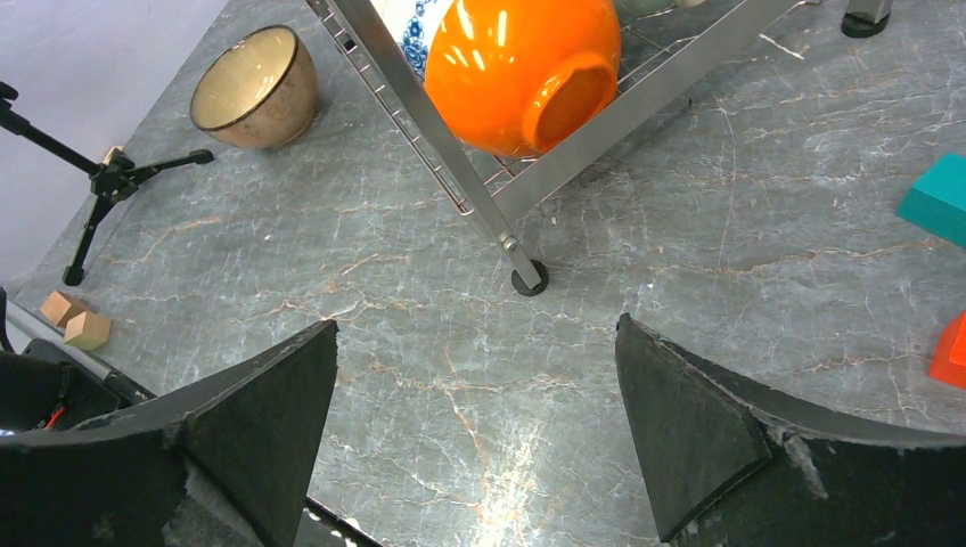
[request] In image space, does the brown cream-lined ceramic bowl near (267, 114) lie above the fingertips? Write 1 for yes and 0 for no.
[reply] 1
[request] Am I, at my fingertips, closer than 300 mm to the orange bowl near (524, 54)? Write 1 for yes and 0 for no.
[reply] 1
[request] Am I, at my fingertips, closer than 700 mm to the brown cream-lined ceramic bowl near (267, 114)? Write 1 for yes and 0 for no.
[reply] 1
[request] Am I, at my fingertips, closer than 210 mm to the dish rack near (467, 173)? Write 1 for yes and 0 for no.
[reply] 1
